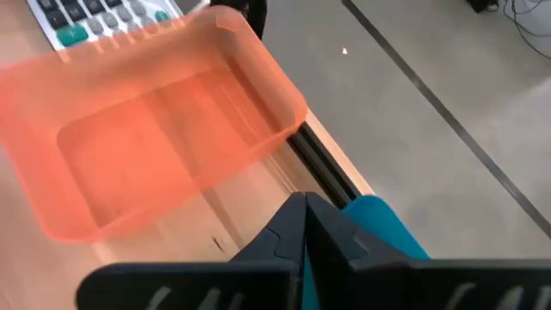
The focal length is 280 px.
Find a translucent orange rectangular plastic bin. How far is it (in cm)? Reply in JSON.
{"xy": [136, 120], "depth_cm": 24.9}
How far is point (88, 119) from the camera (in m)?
0.238
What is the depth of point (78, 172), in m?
0.222
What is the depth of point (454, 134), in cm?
155.9
